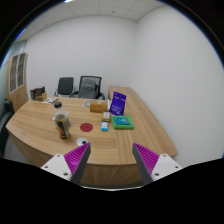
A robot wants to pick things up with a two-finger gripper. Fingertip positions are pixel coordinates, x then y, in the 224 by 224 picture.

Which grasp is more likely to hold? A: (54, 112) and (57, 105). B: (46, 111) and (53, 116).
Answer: A

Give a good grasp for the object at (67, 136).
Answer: [[51, 111], [65, 107]]

